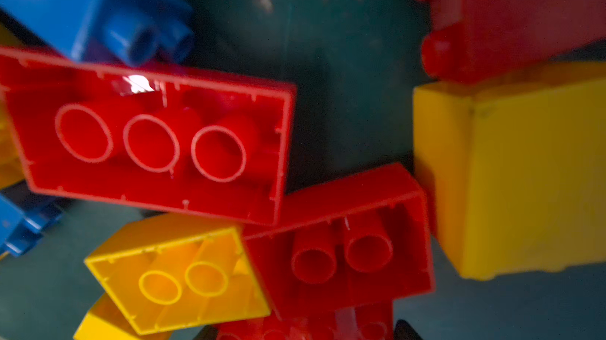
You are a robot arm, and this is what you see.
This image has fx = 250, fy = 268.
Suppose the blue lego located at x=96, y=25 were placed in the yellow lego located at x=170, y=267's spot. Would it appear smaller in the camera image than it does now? Yes.
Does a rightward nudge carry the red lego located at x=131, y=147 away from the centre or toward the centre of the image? Toward the centre.
